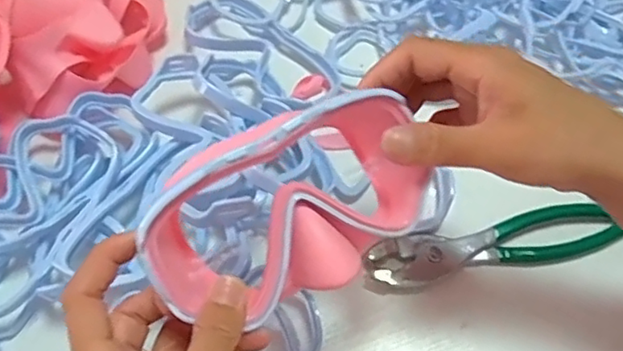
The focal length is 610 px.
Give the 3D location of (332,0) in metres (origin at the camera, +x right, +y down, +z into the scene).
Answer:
(0.020, -0.164, 0.572)

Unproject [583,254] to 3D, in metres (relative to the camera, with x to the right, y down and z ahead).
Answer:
(0.195, 0.057, 0.439)

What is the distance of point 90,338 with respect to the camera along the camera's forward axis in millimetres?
257

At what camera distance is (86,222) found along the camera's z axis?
1.389 ft

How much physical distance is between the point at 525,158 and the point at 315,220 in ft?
0.333

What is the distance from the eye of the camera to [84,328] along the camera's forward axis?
10.13 inches

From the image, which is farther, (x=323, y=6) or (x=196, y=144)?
(x=323, y=6)

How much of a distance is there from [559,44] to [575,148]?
0.270 m

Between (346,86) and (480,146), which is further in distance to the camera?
(346,86)

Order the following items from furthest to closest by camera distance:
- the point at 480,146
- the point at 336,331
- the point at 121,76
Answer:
1. the point at 121,76
2. the point at 336,331
3. the point at 480,146

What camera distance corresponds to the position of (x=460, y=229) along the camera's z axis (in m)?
0.455

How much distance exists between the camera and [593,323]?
42.8 cm

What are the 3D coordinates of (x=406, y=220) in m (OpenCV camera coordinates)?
(0.048, 0.022, 0.307)

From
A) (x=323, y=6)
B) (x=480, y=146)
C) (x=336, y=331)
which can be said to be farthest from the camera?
(x=323, y=6)

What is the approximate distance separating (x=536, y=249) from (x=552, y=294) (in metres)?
0.033

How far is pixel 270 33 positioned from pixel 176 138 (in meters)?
0.146

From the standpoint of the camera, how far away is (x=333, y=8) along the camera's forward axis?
1.857 ft

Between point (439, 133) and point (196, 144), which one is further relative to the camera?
point (196, 144)

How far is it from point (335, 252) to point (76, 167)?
0.259 m

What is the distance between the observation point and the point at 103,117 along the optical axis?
1.564 ft

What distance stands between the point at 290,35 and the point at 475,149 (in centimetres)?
28.8

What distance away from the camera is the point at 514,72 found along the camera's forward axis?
0.288m

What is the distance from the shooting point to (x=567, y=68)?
20.59 inches
